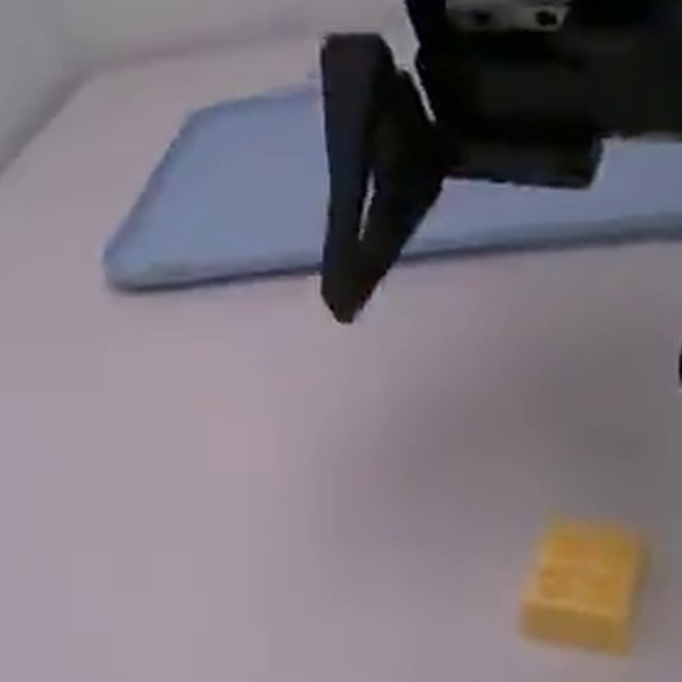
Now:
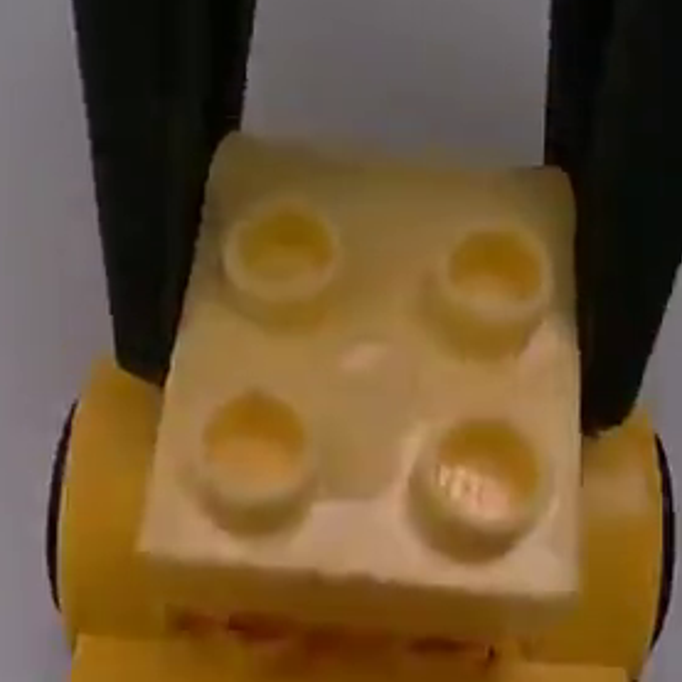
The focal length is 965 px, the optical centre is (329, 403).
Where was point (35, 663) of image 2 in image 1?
out of view
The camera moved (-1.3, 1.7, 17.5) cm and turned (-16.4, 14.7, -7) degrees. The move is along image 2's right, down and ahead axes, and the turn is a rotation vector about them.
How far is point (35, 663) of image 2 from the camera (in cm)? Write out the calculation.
Same point in image 1: out of view, so can't triangulate
Depth by eye ≈ 10.6 cm
